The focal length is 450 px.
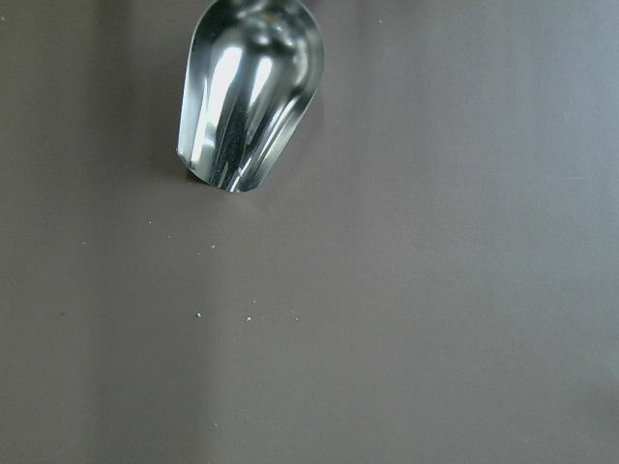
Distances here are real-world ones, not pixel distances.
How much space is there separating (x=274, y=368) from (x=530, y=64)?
12.84 inches

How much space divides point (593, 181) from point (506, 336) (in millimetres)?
148

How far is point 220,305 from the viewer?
355mm

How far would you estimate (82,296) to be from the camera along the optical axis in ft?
1.15

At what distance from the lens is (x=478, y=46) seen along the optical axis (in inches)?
14.51

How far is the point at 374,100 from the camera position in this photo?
0.36 metres

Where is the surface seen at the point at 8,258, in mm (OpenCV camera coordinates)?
(-237, 22, 349)

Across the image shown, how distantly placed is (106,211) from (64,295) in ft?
0.24

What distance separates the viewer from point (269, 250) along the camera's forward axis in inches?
14.09

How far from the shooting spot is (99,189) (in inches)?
13.90

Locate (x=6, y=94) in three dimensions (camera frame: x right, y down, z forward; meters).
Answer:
(-0.240, -0.108, 0.351)

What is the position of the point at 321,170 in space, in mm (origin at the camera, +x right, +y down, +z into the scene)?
(9, -48, 361)

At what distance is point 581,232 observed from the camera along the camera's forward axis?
14.54 inches

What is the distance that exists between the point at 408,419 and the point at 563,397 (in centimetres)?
12.9

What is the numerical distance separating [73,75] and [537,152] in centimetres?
37.9

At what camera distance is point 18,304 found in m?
0.35

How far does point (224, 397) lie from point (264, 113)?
0.734 feet

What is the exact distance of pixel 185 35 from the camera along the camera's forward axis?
358mm
